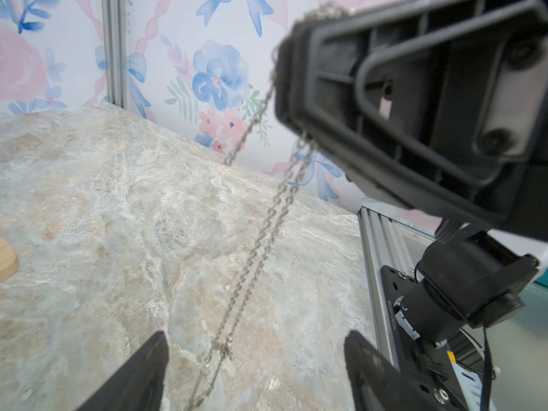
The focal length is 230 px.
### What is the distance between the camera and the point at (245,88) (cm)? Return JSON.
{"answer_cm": 53.6}

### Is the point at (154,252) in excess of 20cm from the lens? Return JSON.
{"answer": true}

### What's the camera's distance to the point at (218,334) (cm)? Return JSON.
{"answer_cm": 23.7}

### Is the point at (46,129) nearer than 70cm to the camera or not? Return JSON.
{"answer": true}

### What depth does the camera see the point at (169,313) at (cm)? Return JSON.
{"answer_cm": 23.4}

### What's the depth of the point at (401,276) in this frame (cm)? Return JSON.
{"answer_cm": 40.8}

